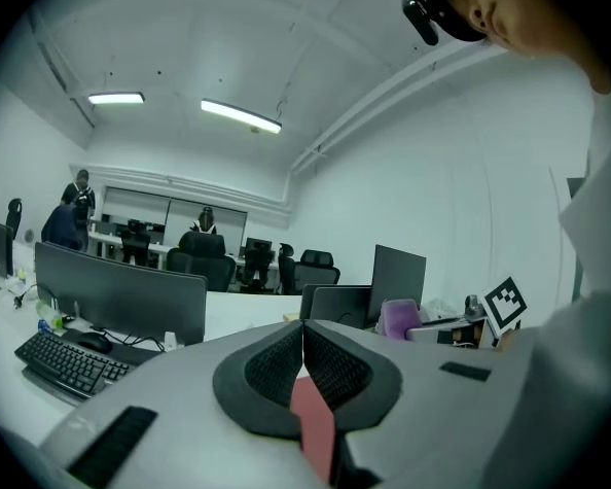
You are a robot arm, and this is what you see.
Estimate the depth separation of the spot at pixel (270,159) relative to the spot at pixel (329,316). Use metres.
~2.69 meters
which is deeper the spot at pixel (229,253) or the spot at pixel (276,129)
the spot at pixel (229,253)
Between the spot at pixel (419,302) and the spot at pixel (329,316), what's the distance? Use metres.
~0.69 meters
